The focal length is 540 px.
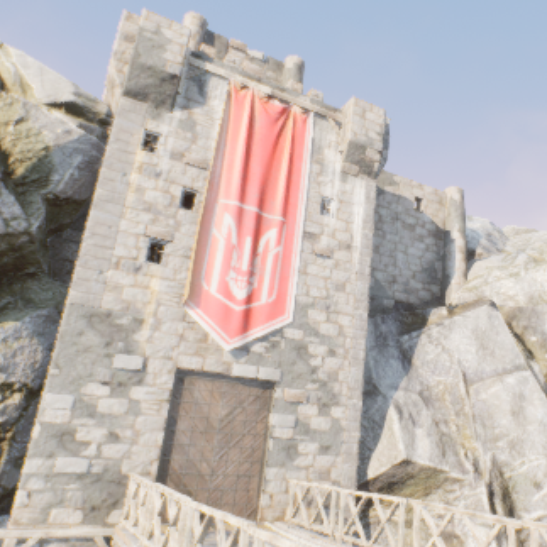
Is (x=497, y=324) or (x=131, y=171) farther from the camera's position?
(x=497, y=324)

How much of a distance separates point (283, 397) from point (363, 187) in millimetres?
8158

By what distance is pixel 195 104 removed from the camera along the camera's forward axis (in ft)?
59.9

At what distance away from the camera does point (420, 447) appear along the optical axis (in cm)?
1782

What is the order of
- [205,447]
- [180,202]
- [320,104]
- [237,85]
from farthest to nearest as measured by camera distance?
[320,104] → [237,85] → [180,202] → [205,447]

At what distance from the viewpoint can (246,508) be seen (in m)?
16.0

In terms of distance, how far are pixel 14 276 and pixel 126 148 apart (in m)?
4.92

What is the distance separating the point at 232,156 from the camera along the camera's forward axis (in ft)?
59.2

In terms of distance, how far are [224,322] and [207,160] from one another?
5238mm

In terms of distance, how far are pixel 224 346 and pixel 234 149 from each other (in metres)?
6.37

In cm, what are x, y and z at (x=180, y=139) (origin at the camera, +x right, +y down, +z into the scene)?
(-275, -423, 1778)

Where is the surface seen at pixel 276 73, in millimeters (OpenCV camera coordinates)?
(313, -9599, 26129)

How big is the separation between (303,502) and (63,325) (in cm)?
834

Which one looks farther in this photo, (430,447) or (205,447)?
(430,447)

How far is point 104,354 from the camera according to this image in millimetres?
15572

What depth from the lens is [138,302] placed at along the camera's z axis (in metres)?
16.2

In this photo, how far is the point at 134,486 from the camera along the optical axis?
1398cm

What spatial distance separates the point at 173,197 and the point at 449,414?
12.1 meters

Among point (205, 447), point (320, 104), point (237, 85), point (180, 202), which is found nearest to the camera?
point (205, 447)

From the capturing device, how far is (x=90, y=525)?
47.8ft

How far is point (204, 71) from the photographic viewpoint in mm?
18586

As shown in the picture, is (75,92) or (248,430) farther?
(75,92)

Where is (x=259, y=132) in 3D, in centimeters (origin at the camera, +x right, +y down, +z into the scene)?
(-33, -478, 1862)
